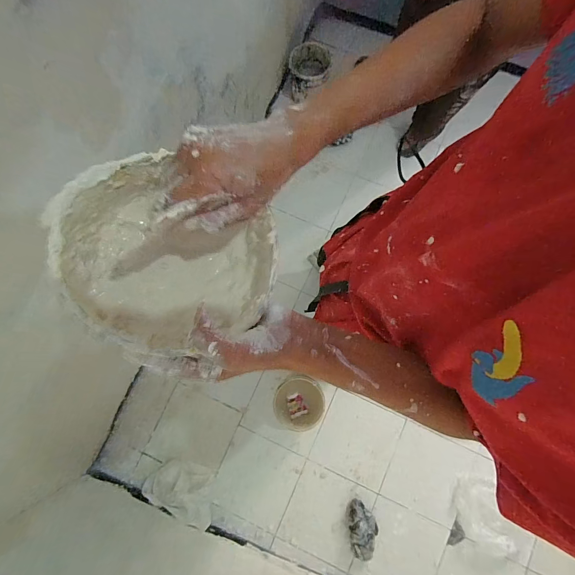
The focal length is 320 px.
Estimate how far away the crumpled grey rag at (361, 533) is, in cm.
122.3
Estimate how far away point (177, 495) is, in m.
1.189
